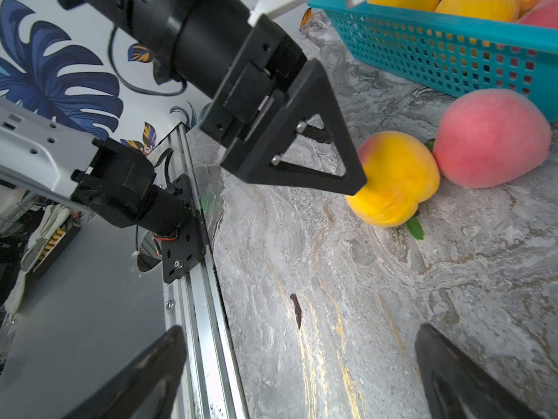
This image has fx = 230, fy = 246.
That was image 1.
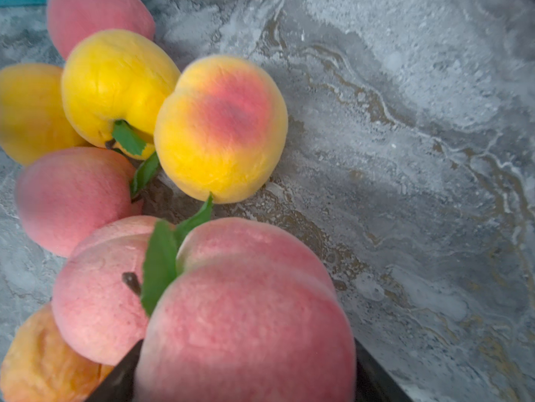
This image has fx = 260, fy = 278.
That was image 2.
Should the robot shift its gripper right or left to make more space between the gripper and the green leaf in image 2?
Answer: right
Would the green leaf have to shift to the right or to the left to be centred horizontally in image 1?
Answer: left
